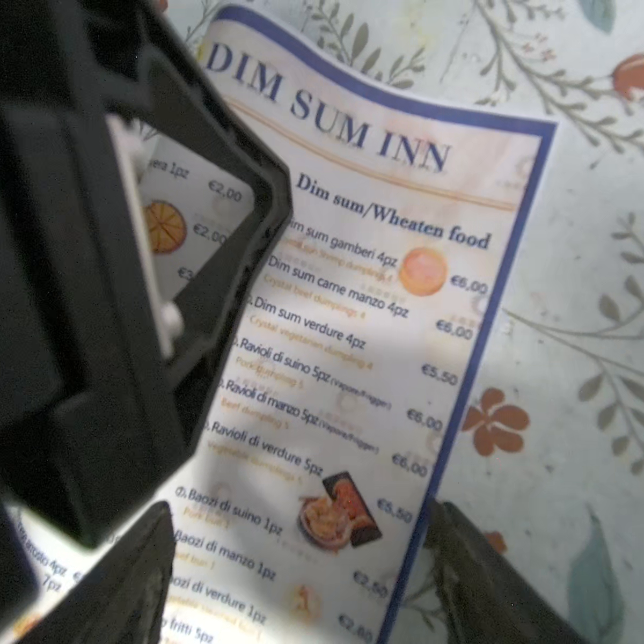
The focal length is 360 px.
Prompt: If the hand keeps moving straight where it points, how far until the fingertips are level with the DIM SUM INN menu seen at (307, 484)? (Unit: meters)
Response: About 0.013 meters.

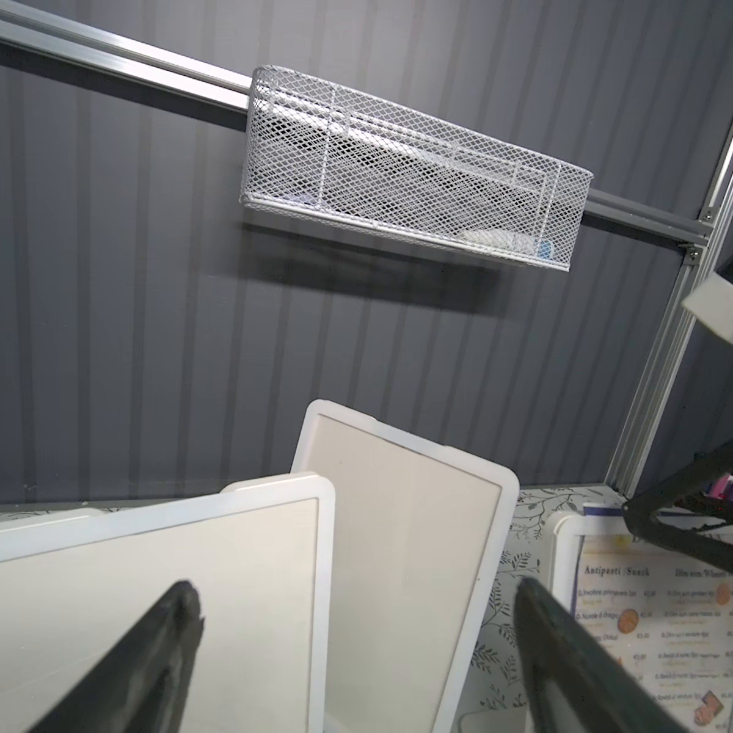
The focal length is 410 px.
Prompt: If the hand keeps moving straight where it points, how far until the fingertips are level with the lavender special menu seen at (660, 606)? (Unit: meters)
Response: About 0.099 meters.

